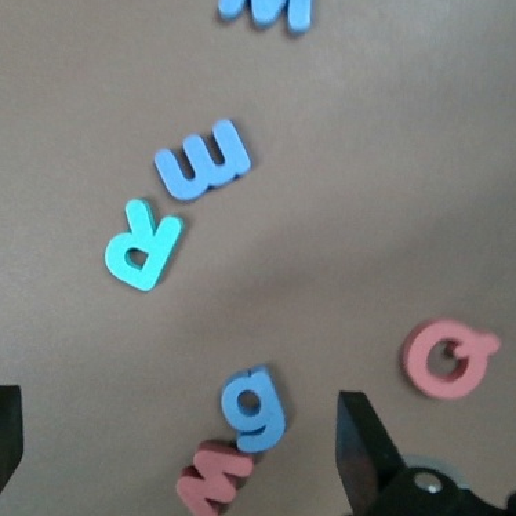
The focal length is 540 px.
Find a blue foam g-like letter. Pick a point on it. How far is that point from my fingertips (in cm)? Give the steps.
Where the fingertips would meet: at (180, 416), depth ≈ 16.4 cm
Blue foam g-like letter: at (260, 425), depth ≈ 22.7 cm
Forward = object depth − fingertip depth = 22.7 − 16.4 = 6.3 cm
Right of the fingertips ≈ 3.0 cm
Down from the fingertips ≈ 2.8 cm
Distance = √(forward² + right² + down²) = √(6.3² + 3.0² + 2.8²) = 7.5 cm
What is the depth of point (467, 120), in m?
0.227
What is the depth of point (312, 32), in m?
0.229
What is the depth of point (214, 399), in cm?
23.5
